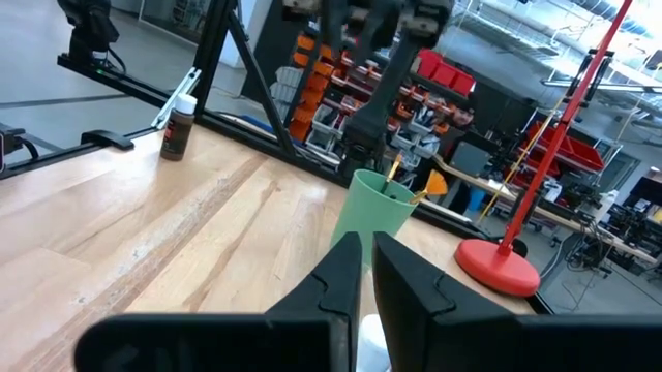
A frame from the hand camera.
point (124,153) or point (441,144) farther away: point (441,144)
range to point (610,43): 0.5 m
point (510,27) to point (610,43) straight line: 4.7 m
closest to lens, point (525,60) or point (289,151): point (289,151)
